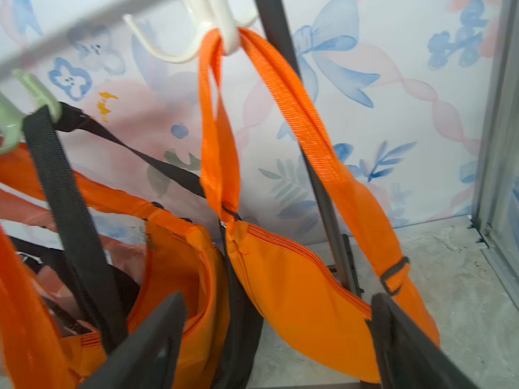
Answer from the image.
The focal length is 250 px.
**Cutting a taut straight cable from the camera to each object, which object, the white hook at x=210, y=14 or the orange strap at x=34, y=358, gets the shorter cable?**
The white hook.

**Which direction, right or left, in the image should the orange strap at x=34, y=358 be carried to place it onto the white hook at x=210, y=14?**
Right.

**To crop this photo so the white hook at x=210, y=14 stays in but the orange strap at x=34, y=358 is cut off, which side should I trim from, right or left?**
Left.

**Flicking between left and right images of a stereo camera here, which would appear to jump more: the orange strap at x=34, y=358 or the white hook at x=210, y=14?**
The white hook.

